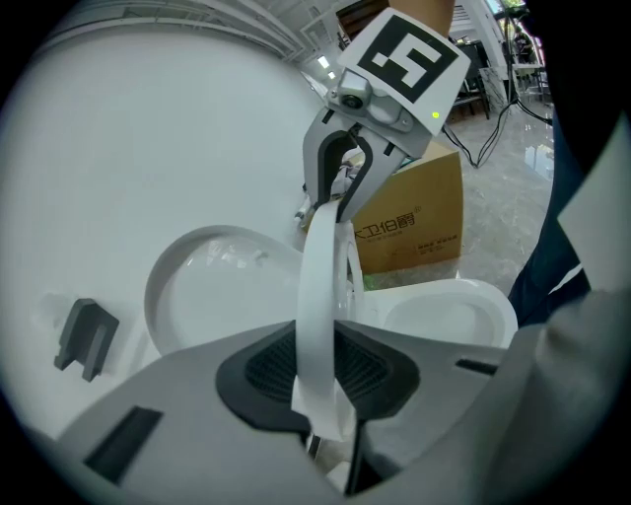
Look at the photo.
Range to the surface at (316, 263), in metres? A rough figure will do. I'd estimate 0.10 m.
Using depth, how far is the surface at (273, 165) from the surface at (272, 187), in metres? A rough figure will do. Estimated: 0.18 m.
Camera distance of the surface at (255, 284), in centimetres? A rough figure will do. Estimated at 33 cm.
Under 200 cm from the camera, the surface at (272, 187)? yes
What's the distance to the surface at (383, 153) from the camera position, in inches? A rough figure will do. The depth is 4 in.
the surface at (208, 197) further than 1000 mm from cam no
